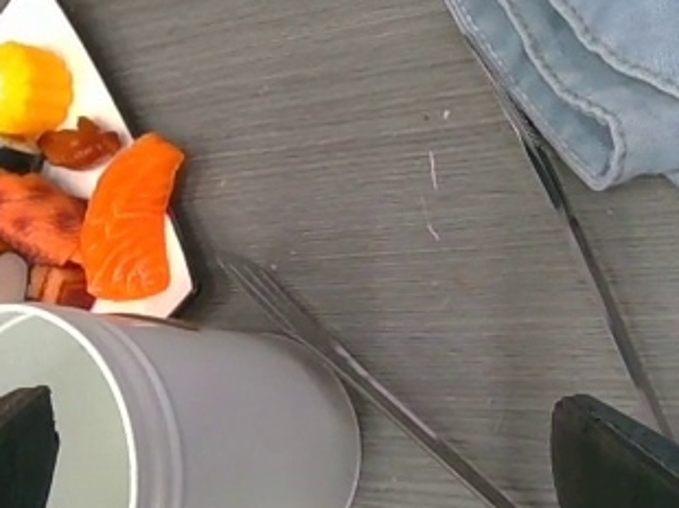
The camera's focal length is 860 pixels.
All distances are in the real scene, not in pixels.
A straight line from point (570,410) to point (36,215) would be 13.2 inches long.
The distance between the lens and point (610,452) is 4.7 inches.
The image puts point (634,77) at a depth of 12.2 inches.
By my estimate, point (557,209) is 13.0 inches from the camera.
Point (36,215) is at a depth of 16.4 inches.
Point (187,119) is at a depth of 16.9 inches.
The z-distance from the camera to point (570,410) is 5.5 inches.
